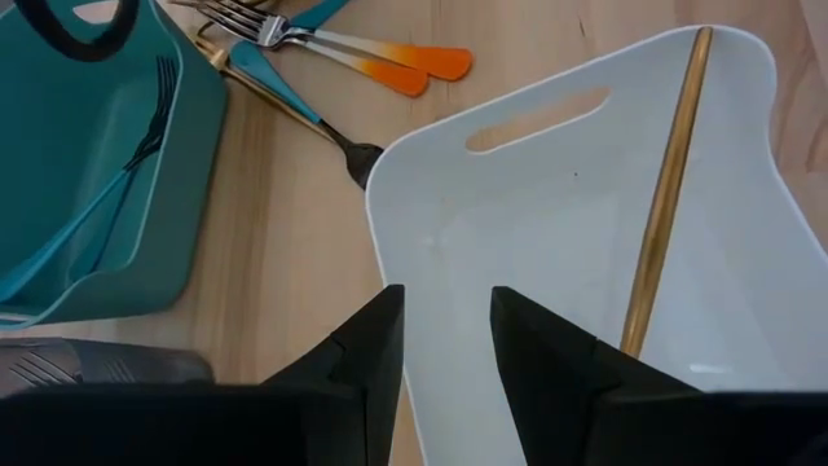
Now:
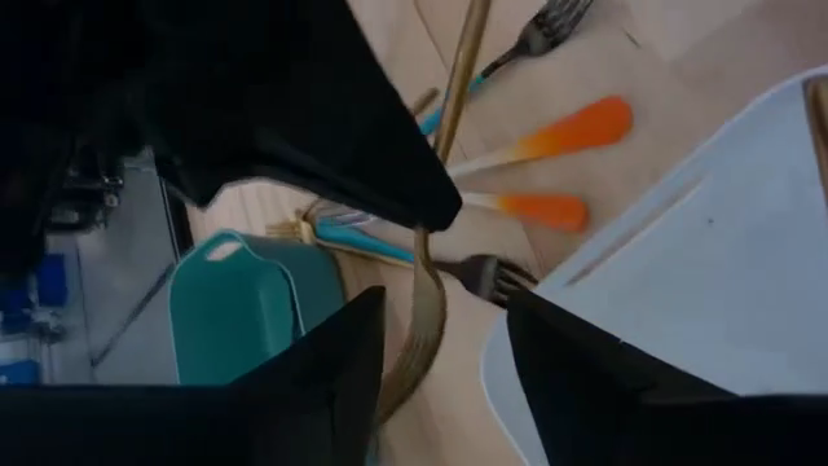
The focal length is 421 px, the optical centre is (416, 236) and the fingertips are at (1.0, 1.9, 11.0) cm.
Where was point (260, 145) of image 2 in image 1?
out of view
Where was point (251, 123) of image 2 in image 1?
out of view
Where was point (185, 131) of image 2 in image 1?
out of view
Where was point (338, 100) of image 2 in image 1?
out of view
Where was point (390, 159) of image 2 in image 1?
out of view
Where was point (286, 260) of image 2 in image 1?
[185, 61]
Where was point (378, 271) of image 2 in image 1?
[274, 120]
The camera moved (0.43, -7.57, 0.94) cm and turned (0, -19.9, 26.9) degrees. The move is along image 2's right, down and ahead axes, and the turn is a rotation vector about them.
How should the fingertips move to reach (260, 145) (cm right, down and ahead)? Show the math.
Same point in image 1: out of view, so can't triangulate
Estimated depth ≈ 10.6 cm
Right of the camera = (x - centre x) × depth / focal length = (260 - 416) × 10.6 / 421 = -3.9 cm
Down from the camera = (y - centre y) × depth / focal length = (145 - 236) × 10.6 / 421 = -2.3 cm
From the fingertips = (right, down, depth) - fingertips = (-3.9, -2.3, 10.6) - (1.0, 1.9, 11.0) = (-4.9, -4.2, -0.4) cm
Between the fingers? no
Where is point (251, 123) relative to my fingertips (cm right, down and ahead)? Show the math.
Same point in image 1: out of view, so can't triangulate
Estimated depth ≈ 9.4 cm
Right of the camera = (x - centre x) × depth / focal length = (251 - 416) × 9.4 / 421 = -3.7 cm
Down from the camera = (y - centre y) × depth / focal length = (123 - 236) × 9.4 / 421 = -2.5 cm
From the fingertips = (right, down, depth) - fingertips = (-3.7, -2.5, 9.4) - (1.0, 1.9, 11.0) = (-4.7, -4.4, -1.6) cm
Between the fingers? no
